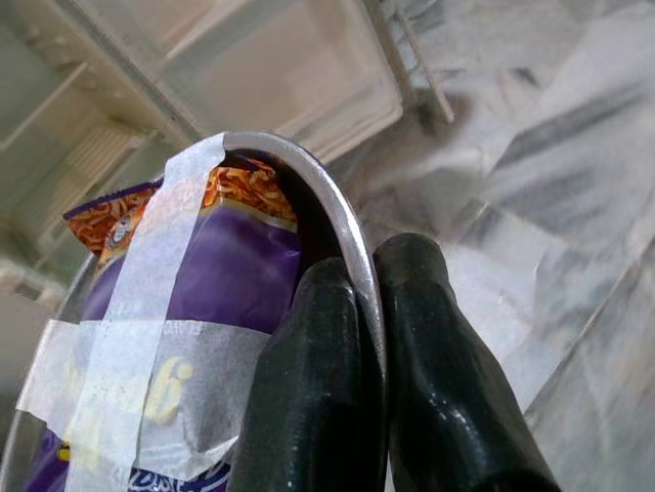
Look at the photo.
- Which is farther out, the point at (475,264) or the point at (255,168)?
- The point at (475,264) is farther.
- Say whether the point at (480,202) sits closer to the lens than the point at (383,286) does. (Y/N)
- N
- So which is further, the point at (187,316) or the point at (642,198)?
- The point at (642,198) is more distant.
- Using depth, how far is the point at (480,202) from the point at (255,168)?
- About 87.1 cm.
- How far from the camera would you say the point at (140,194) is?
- About 14.8 cm.
